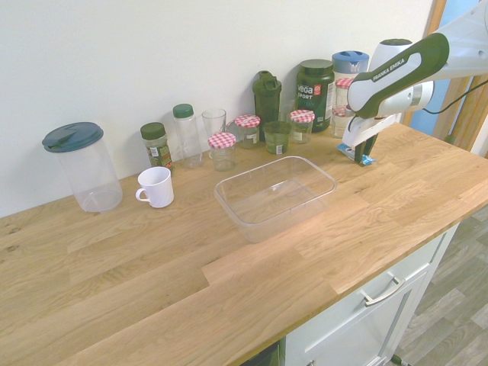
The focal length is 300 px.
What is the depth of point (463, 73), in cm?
46.4
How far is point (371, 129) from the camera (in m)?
0.804
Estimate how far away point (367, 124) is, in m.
0.775
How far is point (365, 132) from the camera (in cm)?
79.4
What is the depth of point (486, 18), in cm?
40.3
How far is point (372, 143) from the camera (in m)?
0.872
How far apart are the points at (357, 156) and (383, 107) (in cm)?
28.5
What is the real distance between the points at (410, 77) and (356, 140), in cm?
29.3
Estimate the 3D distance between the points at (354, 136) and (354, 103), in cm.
14.7
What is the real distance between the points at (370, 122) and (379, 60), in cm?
15.9
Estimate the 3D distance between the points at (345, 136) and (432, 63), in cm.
33.2
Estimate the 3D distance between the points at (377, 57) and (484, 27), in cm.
28.6
